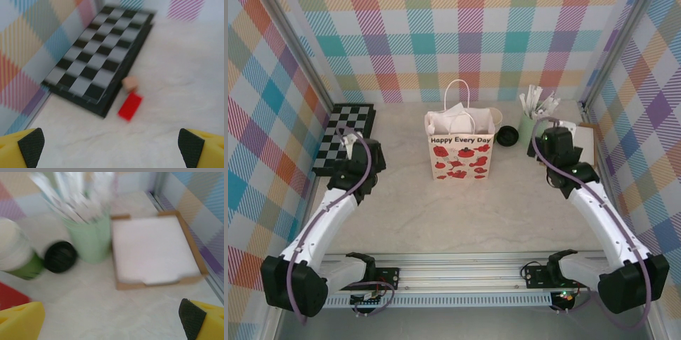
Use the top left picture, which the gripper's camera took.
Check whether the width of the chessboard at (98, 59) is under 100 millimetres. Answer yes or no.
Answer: no
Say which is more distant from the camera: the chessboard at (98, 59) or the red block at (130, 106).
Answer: the chessboard
